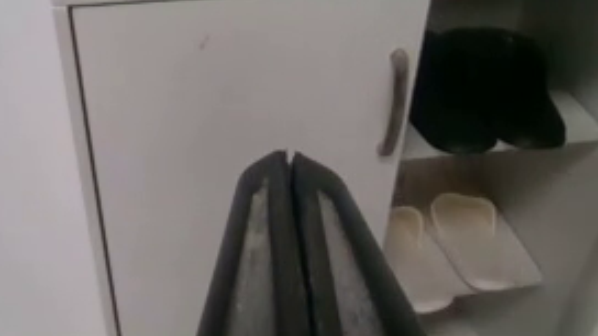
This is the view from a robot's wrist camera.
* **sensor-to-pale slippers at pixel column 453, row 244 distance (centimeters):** 81.3
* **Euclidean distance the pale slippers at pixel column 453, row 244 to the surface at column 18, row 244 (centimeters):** 50.8
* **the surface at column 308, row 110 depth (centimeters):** 49.1
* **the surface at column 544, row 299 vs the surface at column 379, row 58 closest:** surface at column 379, row 58
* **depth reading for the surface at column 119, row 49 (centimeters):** 42.2
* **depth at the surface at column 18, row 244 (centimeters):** 83.5
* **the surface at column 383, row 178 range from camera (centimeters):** 54.8
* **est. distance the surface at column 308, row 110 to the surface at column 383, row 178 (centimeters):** 9.3
